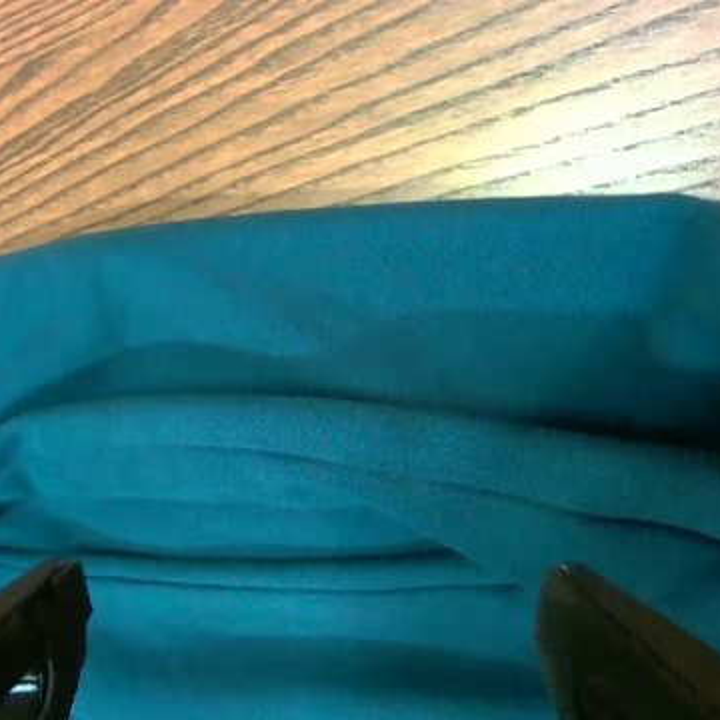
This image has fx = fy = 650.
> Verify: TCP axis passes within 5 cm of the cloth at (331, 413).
Yes
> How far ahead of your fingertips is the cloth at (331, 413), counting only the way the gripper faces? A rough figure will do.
Roughly 9 cm.
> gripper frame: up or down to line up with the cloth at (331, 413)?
Down.
